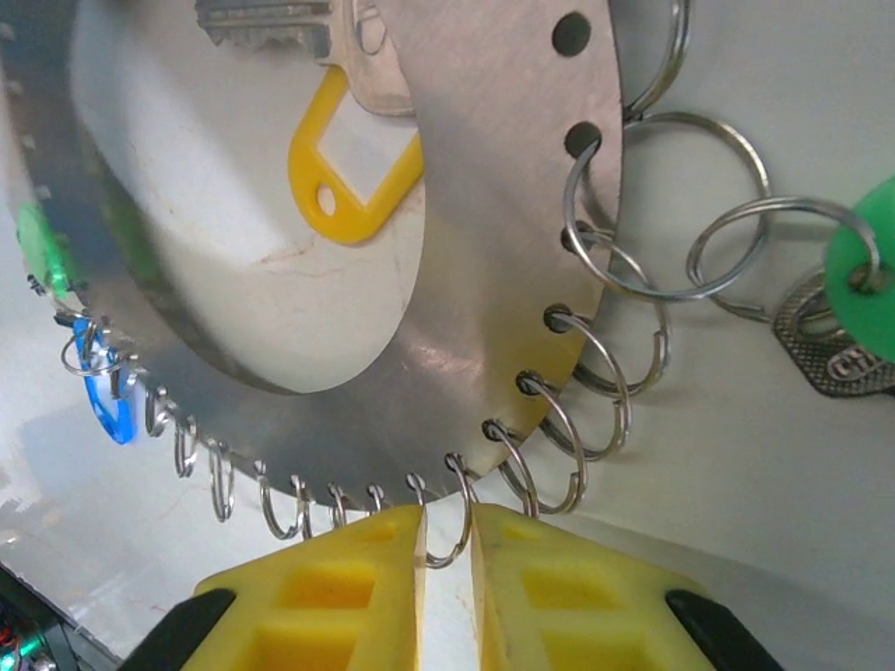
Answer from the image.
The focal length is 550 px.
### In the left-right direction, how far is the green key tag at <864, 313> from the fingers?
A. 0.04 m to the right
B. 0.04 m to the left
A. 0.04 m to the right

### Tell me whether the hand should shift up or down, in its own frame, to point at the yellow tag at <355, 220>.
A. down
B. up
B. up

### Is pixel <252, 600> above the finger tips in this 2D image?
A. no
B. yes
A. no

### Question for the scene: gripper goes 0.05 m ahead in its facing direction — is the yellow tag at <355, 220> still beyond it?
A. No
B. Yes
A. No

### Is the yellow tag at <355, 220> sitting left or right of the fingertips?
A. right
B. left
B. left

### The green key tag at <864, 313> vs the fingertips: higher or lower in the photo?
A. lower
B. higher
B. higher

